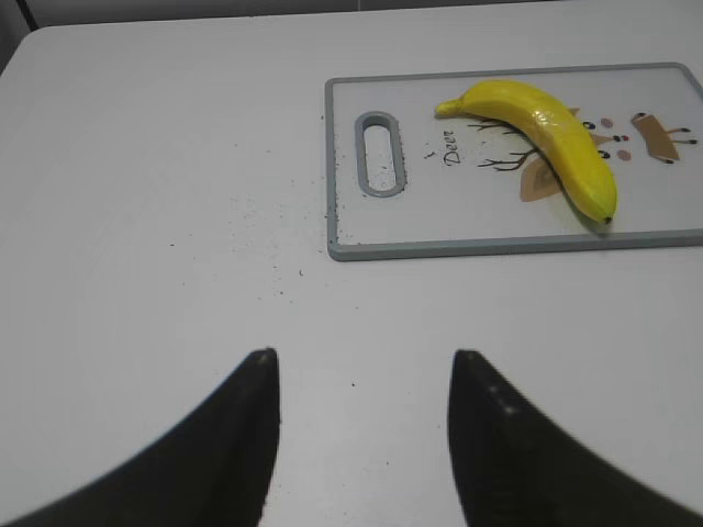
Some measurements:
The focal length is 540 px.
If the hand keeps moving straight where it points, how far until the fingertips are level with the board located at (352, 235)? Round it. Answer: 30 centimetres
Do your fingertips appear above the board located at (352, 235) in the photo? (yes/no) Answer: no
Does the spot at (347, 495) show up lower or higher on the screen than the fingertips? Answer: lower
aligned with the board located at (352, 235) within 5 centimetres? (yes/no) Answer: no
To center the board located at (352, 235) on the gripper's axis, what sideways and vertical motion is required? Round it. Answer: 1 centimetre to the left and 7 centimetres down
